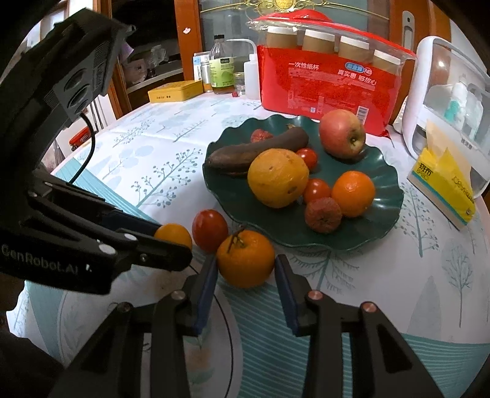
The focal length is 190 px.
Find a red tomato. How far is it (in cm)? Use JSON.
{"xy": [210, 227], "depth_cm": 14.5}
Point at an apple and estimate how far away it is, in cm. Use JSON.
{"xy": [342, 134], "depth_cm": 19.8}
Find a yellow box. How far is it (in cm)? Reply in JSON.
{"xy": [176, 91], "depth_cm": 45.7}
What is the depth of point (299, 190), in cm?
15.8
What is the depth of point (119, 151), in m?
0.30
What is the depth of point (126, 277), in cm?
14.2
